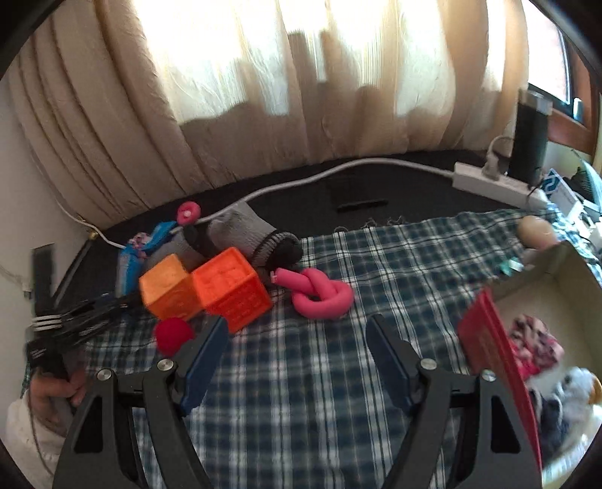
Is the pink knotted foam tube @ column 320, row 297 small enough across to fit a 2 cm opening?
No
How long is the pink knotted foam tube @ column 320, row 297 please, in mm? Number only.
73
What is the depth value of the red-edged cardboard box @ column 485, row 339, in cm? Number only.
11.5
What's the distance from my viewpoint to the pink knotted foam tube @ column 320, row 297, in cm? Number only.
20.0
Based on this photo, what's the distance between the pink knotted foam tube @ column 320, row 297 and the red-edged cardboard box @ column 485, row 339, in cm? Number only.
14.4
